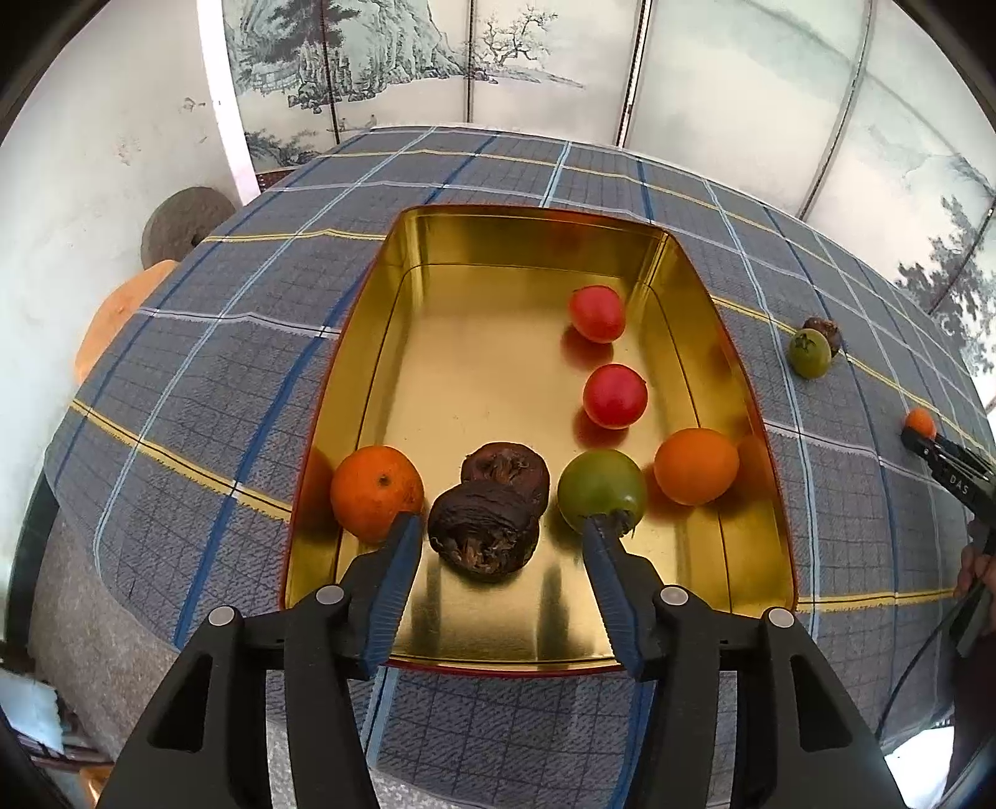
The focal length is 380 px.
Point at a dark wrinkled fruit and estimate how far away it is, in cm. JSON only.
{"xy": [482, 526], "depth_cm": 12.1}
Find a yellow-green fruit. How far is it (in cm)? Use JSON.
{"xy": [810, 355], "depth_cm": 20.2}
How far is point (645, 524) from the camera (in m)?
0.161
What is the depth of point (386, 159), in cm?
37.5
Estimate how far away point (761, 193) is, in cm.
63.5
